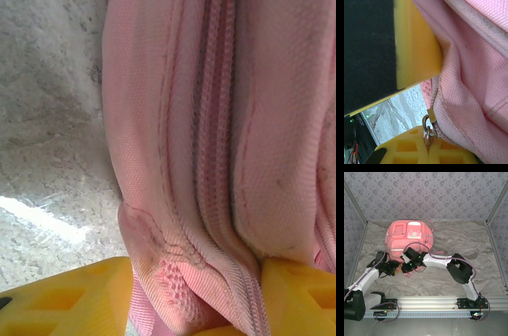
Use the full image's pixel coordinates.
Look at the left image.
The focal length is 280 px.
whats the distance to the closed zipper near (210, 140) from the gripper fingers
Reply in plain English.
Straight-line range from the fingertips to the closed zipper near (210, 140): 4.5 centimeters.
